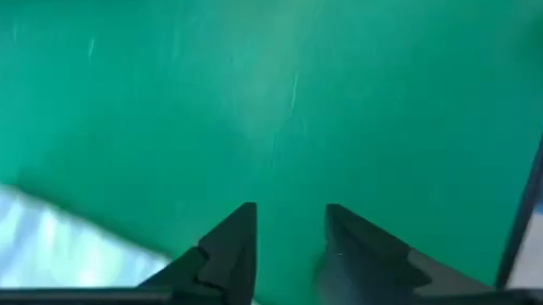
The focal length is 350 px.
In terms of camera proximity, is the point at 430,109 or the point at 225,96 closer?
the point at 225,96

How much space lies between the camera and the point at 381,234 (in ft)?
0.271

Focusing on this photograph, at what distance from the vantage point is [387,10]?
331 mm

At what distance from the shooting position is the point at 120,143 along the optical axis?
270mm

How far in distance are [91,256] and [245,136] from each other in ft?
0.515

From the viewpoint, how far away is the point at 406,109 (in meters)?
0.338

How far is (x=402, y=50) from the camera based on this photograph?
0.336 metres

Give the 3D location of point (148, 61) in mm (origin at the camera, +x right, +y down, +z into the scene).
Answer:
(-99, -74, 275)

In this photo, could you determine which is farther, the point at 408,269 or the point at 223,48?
the point at 223,48

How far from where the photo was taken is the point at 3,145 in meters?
0.247

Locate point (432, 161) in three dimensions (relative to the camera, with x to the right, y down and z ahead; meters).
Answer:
(0.160, 0.009, 0.347)

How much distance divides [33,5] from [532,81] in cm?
47.0

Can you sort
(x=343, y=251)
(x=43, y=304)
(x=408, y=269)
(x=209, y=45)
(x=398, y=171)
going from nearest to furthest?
(x=43, y=304) → (x=408, y=269) → (x=343, y=251) → (x=209, y=45) → (x=398, y=171)

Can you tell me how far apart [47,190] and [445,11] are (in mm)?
394

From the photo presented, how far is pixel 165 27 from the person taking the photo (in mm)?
278

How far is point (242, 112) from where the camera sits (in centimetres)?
29.7

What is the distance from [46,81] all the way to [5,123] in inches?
1.68
